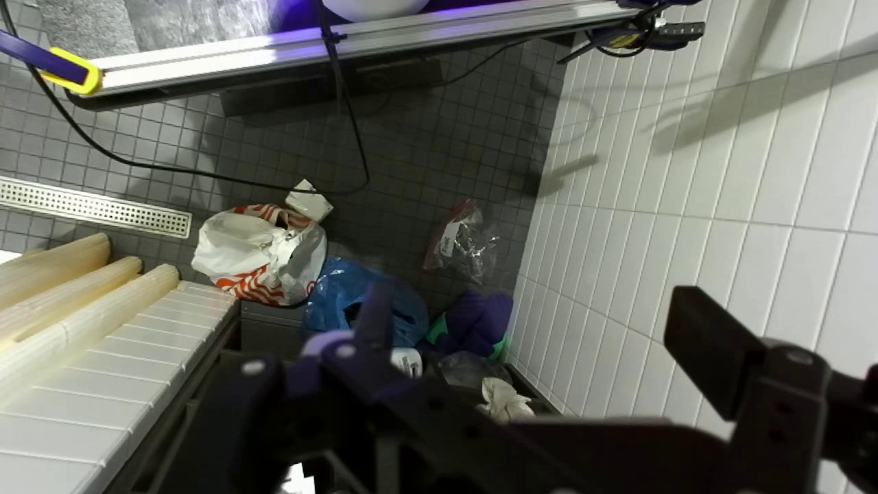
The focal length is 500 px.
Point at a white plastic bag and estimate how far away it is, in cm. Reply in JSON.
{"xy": [276, 263], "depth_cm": 109.9}
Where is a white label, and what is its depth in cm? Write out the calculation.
Position in the image: (449, 235)
Endpoints: (443, 255), (452, 222)
Size in the image = √((452 − 443)² + (255 − 222)²) = 34 px
Actual size ≈ 9.9 cm
Depth = focal length × actual size / size in the image = 500 × 9.9 / 34 = 145.6 cm
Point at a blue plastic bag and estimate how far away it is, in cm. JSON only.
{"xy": [346, 278], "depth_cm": 131.8}
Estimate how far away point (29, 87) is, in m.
1.235
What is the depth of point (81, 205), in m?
1.299
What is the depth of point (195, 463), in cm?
8.1
